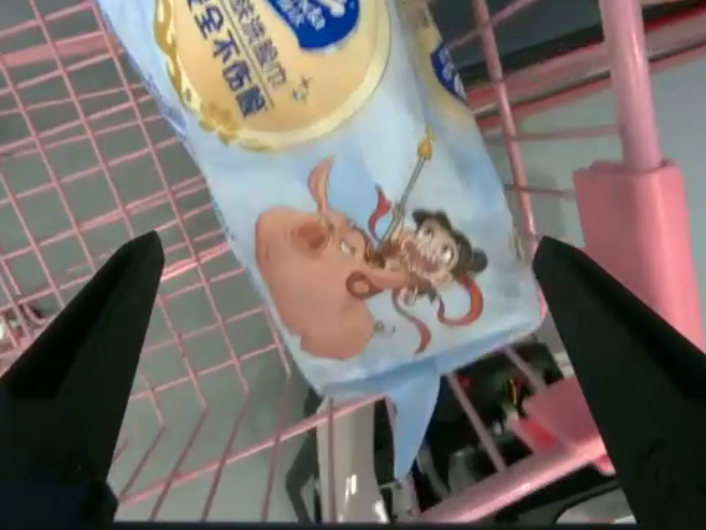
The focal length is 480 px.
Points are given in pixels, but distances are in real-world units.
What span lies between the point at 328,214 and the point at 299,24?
4.5cm

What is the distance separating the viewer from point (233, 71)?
0.118 metres

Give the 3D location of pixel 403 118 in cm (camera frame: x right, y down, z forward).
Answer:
(1.2, -3.5, 12.1)

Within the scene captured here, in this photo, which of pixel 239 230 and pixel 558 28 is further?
pixel 558 28

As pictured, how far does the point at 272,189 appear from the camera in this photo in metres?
0.127

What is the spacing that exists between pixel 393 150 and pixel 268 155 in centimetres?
3.1

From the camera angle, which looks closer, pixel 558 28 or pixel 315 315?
pixel 315 315

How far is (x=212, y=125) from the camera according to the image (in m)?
0.124

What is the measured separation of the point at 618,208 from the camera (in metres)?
0.144

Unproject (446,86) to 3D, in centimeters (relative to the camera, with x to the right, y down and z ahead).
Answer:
(2.8, -5.4, 15.4)

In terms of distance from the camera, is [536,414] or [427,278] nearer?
[427,278]

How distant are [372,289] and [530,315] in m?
0.046

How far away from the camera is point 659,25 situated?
326 millimetres

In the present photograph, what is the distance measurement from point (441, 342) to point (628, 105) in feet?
0.253

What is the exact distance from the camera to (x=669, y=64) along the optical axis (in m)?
0.339

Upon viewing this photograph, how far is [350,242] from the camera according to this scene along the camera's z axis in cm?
12.9

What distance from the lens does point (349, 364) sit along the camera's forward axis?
14.2cm
